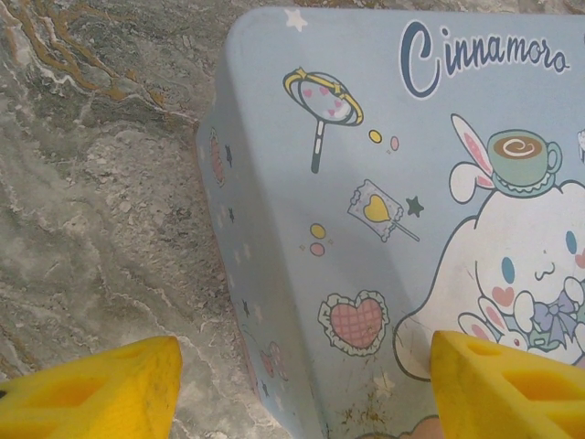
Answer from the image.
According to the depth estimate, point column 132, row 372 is 70 millimetres from the camera.
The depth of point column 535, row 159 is 120 millimetres.
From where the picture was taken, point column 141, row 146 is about 140 millimetres away.
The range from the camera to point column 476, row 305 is 101 millimetres.
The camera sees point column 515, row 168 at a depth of 115 millimetres.
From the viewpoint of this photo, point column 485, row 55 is 115 millimetres away.
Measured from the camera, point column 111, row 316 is 129 millimetres away.
